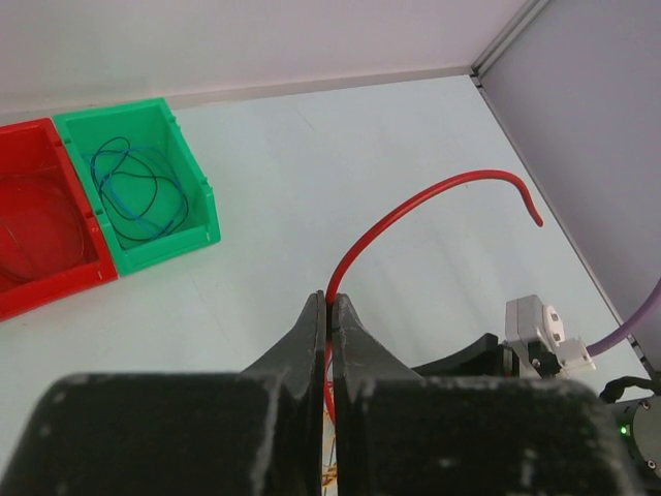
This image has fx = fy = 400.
Measured from the camera, pixel column 326, row 335 is 10.4 centimeters away.
Pixel column 617, row 47 has a depth from the camera of 67.9 centimeters.
In this image, the depth of pixel column 107, row 100 is roughly 54.7 centimeters.
In the comparison between pixel column 207, row 250 and pixel column 394, row 143, the closer to the camera is pixel column 207, row 250.
Comparing pixel column 581, row 59 and pixel column 356, row 340, the more distant object is pixel column 581, row 59.
The vector from pixel column 617, row 47 to pixel column 394, row 143 has a length of 41.0 centimeters.
The distance of pixel column 326, row 335 from pixel column 581, row 59 is about 85.6 centimeters.
